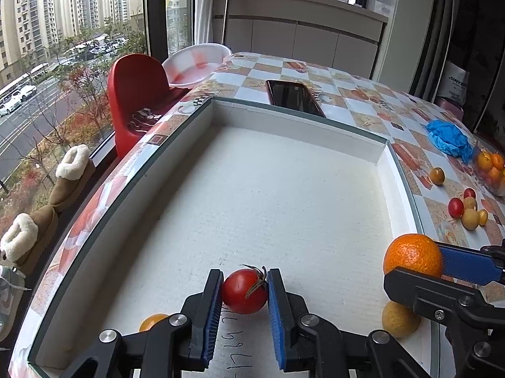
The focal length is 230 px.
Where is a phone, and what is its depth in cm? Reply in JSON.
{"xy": [284, 93], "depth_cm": 32.9}
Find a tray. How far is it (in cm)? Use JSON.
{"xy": [311, 197], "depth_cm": 19.1}
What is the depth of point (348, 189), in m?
0.204
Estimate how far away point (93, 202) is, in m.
0.173
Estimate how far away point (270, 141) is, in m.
0.244
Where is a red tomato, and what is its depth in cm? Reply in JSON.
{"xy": [244, 287], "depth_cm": 10.5}
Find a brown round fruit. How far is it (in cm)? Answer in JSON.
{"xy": [399, 320], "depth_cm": 10.5}
